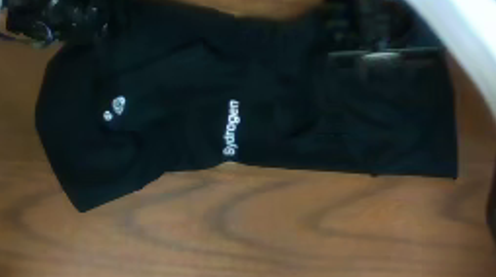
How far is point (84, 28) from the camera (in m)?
0.715
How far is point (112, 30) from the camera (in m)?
0.712
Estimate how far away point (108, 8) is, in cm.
70.7
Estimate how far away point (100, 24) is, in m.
0.708
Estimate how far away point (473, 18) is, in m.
0.537
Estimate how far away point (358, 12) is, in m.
0.730
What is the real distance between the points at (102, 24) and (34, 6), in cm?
5.8
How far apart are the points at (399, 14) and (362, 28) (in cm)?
3.8
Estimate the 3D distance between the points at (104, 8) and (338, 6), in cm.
21.9
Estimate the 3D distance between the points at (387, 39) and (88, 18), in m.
0.252
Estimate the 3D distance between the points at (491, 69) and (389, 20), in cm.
19.9
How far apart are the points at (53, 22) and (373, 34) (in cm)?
26.6
